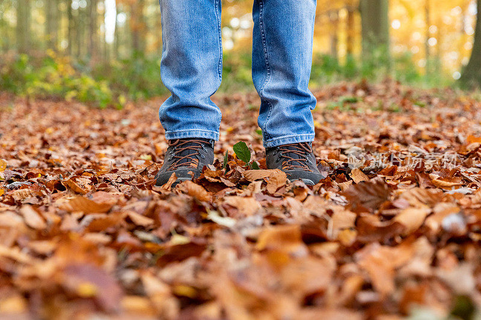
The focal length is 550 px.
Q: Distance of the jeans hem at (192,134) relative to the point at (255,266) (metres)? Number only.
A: 0.6
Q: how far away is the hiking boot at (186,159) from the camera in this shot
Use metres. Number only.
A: 1.5
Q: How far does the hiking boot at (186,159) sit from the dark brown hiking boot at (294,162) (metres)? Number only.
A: 0.3
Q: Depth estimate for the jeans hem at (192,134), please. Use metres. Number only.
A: 1.6
